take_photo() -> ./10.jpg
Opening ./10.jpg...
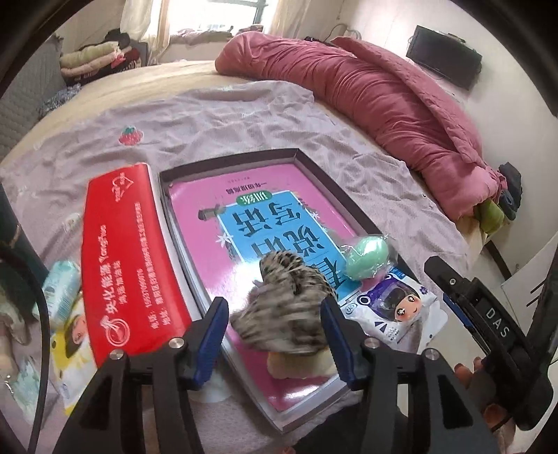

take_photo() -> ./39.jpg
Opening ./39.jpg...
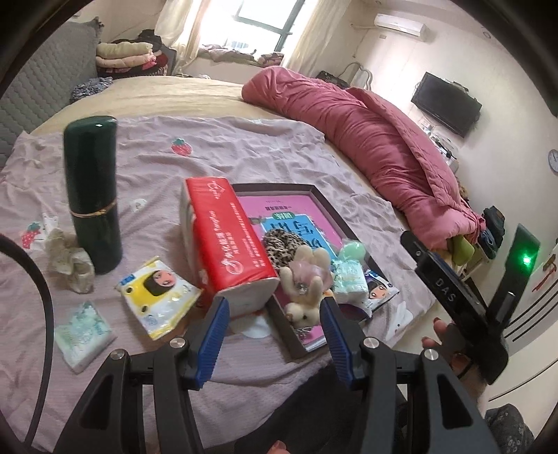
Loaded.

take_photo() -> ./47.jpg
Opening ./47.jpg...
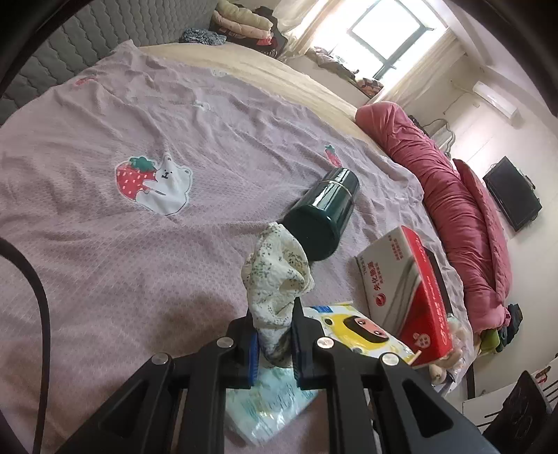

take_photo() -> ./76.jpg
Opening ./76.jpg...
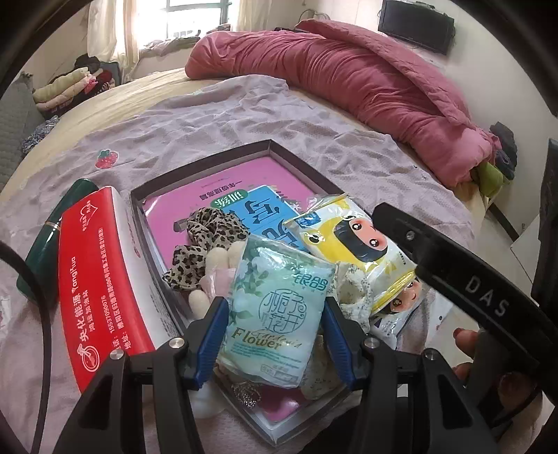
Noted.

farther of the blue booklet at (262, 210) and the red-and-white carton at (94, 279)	blue booklet
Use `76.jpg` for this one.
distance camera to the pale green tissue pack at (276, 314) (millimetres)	106
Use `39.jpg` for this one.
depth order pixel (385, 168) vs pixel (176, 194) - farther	pixel (385, 168)
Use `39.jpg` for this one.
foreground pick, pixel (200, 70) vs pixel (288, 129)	pixel (288, 129)
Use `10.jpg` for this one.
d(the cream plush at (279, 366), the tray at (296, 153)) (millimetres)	312
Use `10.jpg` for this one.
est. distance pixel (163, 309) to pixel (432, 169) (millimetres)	587
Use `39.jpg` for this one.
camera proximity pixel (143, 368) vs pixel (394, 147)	pixel (143, 368)
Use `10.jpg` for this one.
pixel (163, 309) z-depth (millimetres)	102
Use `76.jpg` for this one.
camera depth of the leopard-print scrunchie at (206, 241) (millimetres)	190
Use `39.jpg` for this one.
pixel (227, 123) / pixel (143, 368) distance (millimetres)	739
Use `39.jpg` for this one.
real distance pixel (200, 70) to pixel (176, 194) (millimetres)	2722
